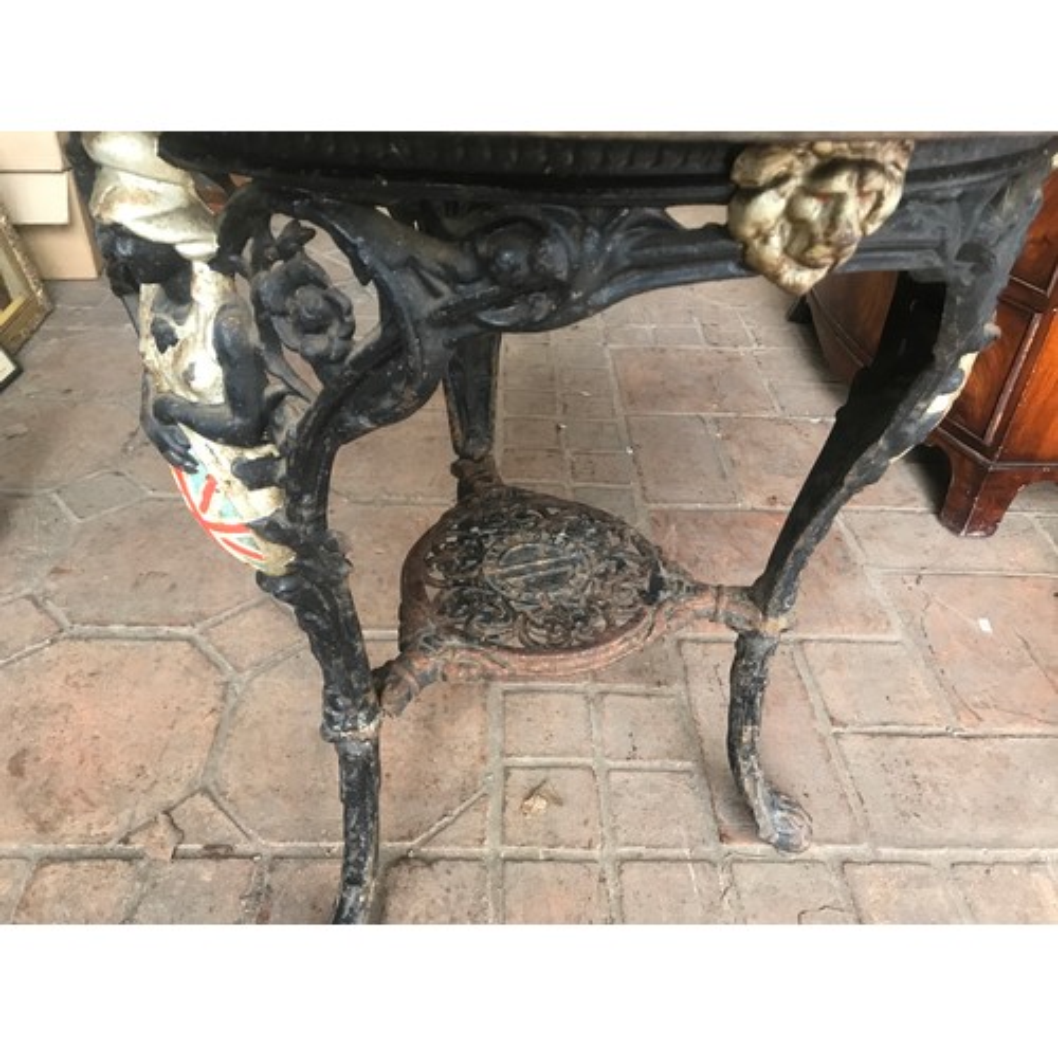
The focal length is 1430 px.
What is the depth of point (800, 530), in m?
1.226
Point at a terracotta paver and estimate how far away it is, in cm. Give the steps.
Location: (81, 891)
Opposite edges: (20, 904), (138, 881)
Size in the image = sqrt((138 - 20)^2 + (904 - 881)^2) = 120 px
Real size ≈ 11.4 cm
Distance from the camera = focal length * real size / size in the image = 1430 * 11.4 / 120 = 135.8 cm
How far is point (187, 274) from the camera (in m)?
0.928
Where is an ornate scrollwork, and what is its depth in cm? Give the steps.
Location: (534, 574)
Opposite edges: (415, 570), (661, 580)
Size in the image = sqrt((661 - 415)^2 + (580 - 570)^2) = 246 px
Real size ≈ 23.5 cm
Distance from the camera = focal length * real size / size in the image = 1430 * 23.5 / 246 = 136.6 cm
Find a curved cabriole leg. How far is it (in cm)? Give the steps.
Location: (862, 458)
Opposite edges: (735, 775), (1033, 172)
Size in the image = sqrt((1033 - 735)^2 + (775 - 172)^2) = 673 px
Real size ≈ 53.4 cm
Distance from the camera = focal length * real size / size in the image = 1430 * 53.4 / 673 = 113.5 cm
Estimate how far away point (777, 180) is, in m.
0.852
